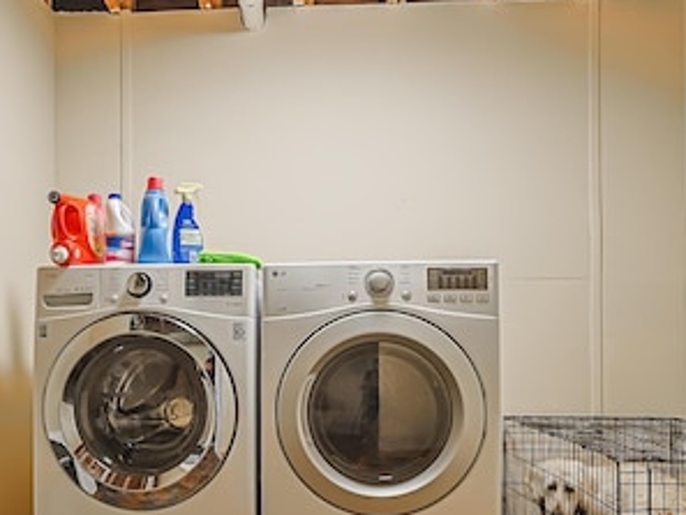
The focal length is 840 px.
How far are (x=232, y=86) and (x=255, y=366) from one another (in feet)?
4.84

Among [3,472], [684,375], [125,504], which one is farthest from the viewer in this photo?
[684,375]

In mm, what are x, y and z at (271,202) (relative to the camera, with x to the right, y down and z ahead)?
(-284, -211, 3284)

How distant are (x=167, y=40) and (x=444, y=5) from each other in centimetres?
108

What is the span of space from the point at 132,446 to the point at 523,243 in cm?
175

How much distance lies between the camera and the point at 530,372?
327 centimetres

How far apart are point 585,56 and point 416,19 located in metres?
0.65

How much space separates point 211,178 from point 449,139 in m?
0.92

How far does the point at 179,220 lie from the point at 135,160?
3.03 ft

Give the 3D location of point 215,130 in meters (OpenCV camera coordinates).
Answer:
(-0.50, -0.49, 3.30)

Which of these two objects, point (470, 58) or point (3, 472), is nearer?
point (3, 472)

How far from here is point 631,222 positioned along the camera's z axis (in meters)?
3.33

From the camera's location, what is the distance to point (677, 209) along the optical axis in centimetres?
333

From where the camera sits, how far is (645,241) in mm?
3321

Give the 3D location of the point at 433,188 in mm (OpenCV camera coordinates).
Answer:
(334, -257, 3307)

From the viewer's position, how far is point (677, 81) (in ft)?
11.1

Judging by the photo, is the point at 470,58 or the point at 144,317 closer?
the point at 144,317

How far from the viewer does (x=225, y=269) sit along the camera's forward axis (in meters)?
2.21

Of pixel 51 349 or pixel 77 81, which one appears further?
pixel 77 81

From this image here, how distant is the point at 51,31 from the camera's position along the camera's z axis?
10.8 feet

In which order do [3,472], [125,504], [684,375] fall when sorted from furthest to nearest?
1. [684,375]
2. [3,472]
3. [125,504]

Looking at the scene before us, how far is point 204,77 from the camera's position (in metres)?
3.32

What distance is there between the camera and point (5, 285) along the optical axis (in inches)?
104
